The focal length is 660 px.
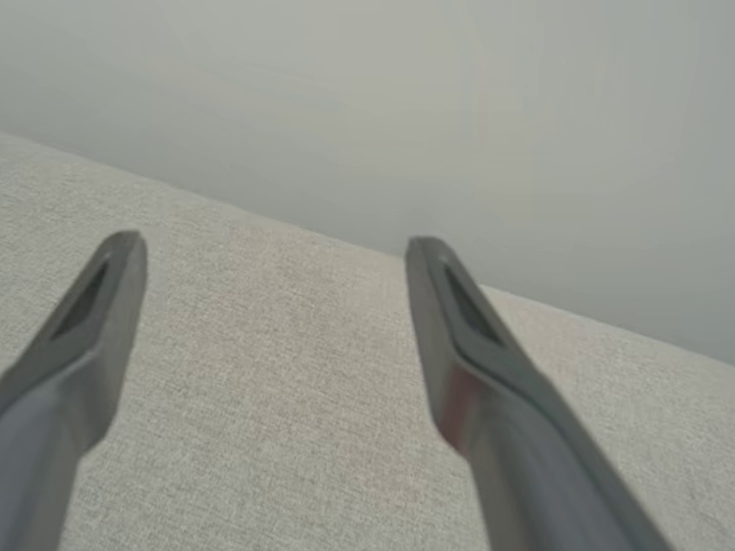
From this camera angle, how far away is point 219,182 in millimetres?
718

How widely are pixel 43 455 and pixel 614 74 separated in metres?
0.564

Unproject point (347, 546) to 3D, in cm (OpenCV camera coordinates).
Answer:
(-1.0, 11.6, 30.0)

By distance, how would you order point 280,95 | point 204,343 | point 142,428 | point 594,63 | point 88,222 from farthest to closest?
point 280,95 → point 594,63 → point 88,222 → point 204,343 → point 142,428

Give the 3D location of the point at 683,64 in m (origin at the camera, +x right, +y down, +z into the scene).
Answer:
(0.243, -0.164, 0.532)

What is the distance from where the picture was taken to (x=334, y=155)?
2.162 feet

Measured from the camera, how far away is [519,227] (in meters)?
0.652

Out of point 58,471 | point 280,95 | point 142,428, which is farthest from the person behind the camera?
point 280,95

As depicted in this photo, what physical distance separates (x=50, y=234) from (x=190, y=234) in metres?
0.094

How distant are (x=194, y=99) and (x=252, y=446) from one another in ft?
1.494

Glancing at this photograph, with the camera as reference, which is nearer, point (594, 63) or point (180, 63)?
point (594, 63)

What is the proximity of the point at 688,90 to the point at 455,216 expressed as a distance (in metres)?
0.223

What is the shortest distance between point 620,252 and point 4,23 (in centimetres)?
69.8

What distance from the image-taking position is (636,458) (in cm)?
39.3

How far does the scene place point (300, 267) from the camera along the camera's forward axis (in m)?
0.448

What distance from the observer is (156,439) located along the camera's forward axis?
1.011 ft

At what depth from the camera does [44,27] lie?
26.14 inches

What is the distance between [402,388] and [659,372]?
0.630ft

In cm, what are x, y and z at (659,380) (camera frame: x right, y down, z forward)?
(18.3, 6.5, 46.3)

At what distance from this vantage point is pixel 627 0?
51.4cm

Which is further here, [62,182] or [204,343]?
[62,182]

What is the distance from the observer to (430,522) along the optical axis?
0.322 meters

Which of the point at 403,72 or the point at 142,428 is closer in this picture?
the point at 142,428
